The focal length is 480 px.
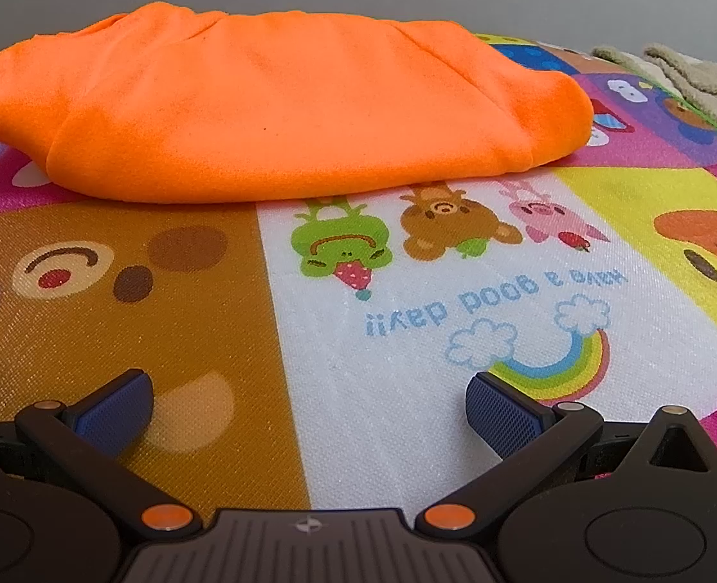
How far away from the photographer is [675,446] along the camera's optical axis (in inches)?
3.00

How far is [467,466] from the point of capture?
13.1cm

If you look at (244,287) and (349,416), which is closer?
(349,416)

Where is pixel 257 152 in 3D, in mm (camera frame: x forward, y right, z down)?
(212, -46, -65)

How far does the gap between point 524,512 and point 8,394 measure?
0.160m

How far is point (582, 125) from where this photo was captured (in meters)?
0.251

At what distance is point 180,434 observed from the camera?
0.131 m

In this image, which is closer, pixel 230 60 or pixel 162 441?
pixel 162 441

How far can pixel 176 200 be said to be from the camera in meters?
0.212

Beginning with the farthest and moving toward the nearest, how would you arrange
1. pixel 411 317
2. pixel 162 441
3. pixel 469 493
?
pixel 411 317, pixel 162 441, pixel 469 493

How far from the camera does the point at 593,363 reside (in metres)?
0.160

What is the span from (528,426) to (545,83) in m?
0.222

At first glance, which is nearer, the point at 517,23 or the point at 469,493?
the point at 469,493

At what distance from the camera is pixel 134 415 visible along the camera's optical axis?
0.375 ft

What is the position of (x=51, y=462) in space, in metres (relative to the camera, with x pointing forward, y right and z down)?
(0.063, -0.050, 0.029)

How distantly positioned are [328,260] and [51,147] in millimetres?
148

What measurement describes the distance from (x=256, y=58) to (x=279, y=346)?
0.183m

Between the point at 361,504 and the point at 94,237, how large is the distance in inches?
6.60

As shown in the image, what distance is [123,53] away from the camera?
0.213 m

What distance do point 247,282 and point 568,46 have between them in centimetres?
84.5

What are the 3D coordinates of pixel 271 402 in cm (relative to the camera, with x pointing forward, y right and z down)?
(14.3, -2.6, 3.5)

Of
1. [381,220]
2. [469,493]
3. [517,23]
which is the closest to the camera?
[469,493]

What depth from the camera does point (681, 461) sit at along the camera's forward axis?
0.073 m
